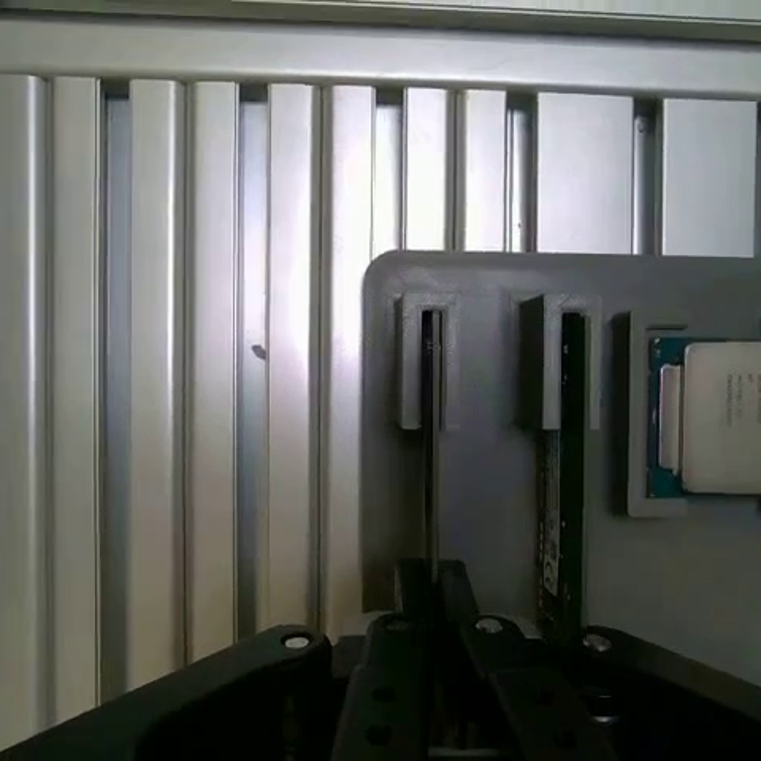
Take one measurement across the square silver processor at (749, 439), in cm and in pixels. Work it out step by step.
Actual span ≈ 4.2 cm
Edges: (749, 341), (749, 493)
Apparent span = 493 - 341 = 152 px
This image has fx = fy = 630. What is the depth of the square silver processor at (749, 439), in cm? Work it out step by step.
Depth = focal length × actual span / apparent span = 630 × 4.2 / 152 = 17.4 cm
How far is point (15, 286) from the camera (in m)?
0.181
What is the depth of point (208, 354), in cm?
18.5
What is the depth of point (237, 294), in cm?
18.6
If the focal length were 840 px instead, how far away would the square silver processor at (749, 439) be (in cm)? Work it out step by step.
Depth = focal length × actual span / apparent span = 840 × 4.2 / 152 = 23.2 cm
